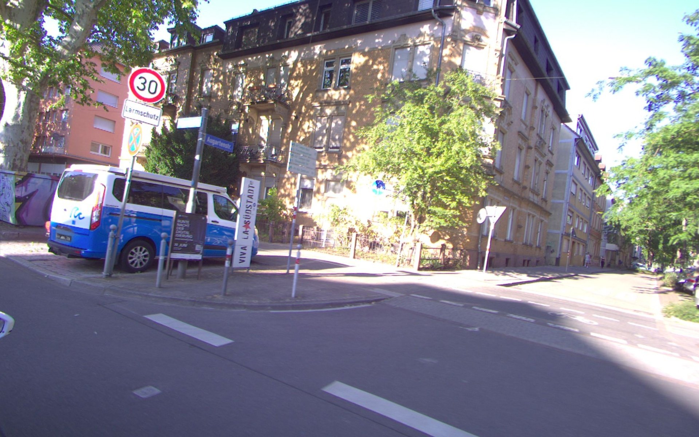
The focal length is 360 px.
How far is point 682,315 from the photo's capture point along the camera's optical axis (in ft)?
34.2

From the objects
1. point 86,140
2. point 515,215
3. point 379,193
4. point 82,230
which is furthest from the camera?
point 86,140

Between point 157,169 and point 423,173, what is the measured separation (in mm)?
16555

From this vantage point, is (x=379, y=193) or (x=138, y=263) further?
(x=379, y=193)

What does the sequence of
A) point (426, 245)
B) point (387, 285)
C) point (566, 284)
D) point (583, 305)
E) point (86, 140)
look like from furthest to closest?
point (86, 140) → point (566, 284) → point (426, 245) → point (583, 305) → point (387, 285)

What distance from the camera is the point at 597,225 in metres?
51.6

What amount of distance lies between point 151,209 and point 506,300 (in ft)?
28.7

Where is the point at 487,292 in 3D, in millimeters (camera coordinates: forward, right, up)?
(10847, 4127, -1860)

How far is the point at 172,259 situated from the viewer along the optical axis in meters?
6.79

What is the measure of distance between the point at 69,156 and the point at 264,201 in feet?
105

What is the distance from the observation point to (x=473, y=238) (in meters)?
17.5

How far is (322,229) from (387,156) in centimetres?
491

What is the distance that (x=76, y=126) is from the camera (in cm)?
3870

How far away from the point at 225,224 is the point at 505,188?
1634 cm

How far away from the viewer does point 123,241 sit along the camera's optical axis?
7.18 m

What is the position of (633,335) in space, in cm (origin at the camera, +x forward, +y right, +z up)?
(699, 549, -201)

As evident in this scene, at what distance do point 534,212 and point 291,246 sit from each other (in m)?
17.2

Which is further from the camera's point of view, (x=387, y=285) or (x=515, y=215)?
(x=515, y=215)

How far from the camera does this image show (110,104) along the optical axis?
4155 centimetres

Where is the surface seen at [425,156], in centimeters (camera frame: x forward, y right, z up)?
(1351, 279, 260)

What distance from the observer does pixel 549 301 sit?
1053 centimetres

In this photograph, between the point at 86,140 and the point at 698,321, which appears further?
the point at 86,140

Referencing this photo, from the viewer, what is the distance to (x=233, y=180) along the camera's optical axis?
22.1 metres
